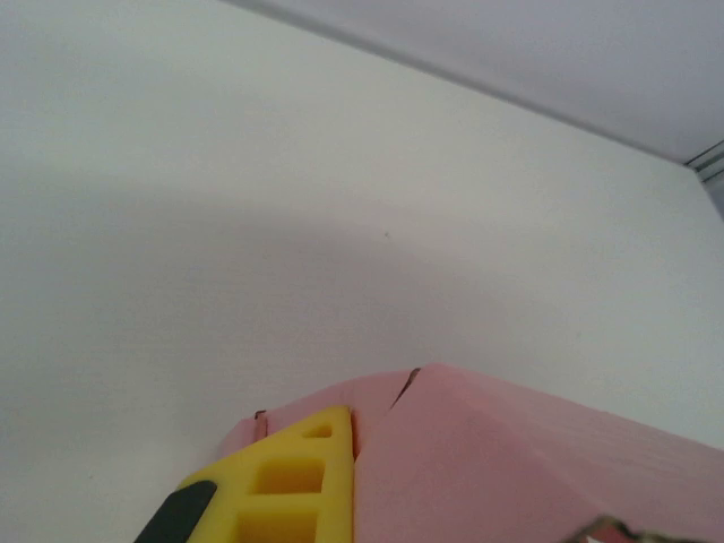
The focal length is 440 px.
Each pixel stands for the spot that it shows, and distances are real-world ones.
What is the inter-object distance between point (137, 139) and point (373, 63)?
0.202 meters

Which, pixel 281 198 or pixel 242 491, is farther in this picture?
pixel 281 198

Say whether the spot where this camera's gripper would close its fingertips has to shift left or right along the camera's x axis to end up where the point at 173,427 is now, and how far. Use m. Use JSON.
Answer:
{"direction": "left", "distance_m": 0.074}

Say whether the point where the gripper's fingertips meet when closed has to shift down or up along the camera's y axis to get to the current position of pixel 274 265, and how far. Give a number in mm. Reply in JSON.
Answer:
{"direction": "up", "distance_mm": 38}

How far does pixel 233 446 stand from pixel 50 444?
62 mm

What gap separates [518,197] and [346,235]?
0.586 ft

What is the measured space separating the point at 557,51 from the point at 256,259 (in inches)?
15.77

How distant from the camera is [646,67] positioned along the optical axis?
0.478 metres

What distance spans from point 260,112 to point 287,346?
14.6 cm

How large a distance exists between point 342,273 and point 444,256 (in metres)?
0.079

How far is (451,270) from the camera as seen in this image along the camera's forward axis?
0.287 m

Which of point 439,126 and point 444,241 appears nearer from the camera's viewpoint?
point 444,241

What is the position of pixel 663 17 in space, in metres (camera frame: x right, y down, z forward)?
(0.293, -0.244, 0.422)

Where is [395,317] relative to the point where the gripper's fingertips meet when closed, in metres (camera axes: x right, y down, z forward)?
(0.019, -0.009, 0.156)

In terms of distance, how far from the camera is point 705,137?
1.987 feet

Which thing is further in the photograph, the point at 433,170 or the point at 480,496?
the point at 433,170

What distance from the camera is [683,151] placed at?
620 mm

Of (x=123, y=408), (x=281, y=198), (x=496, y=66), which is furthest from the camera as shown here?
(x=496, y=66)

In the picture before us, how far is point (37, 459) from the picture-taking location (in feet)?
0.490

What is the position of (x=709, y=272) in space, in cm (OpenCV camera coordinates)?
(38.0, 0.1, 47.4)

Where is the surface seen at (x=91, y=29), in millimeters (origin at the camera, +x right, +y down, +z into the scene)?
(-144, -130, 237)

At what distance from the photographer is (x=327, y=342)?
8.73 inches

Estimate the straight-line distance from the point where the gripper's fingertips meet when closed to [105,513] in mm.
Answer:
118

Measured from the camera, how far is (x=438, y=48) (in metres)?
0.415

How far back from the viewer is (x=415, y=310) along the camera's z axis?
0.846 feet

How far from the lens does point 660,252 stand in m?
0.440

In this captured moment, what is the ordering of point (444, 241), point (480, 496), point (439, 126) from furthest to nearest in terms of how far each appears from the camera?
point (439, 126)
point (444, 241)
point (480, 496)
